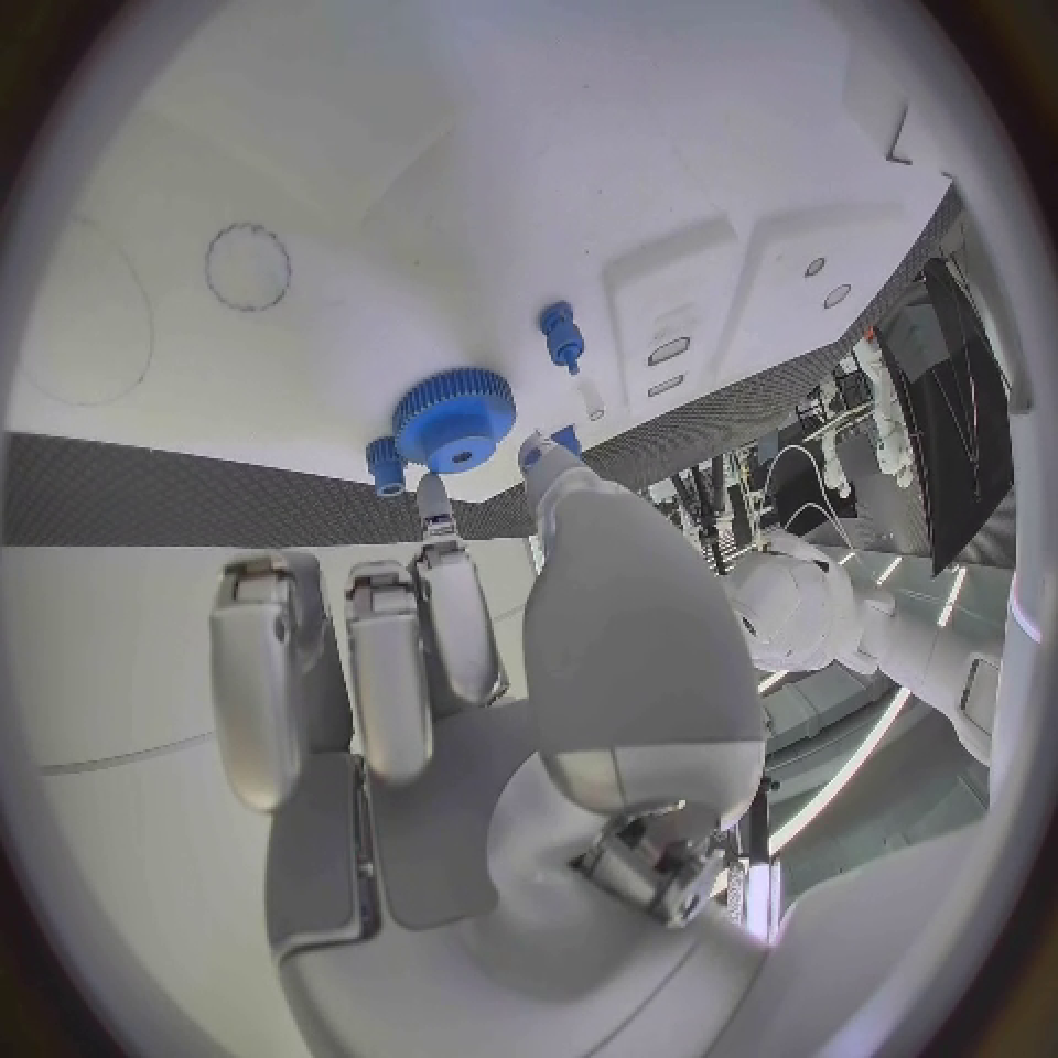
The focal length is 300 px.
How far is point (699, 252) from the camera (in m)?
0.082
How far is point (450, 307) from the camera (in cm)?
8.8
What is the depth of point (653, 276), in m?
0.090
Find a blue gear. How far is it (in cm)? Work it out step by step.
Pixel: (452, 419)
Endpoints: (454, 369), (454, 472)
Apparent span = 472 - 369 = 103 px
Actual span ≈ 4.6 cm
Depth = focal length * actual span / apparent span = 300 * 4.6 / 103 = 13.4 cm
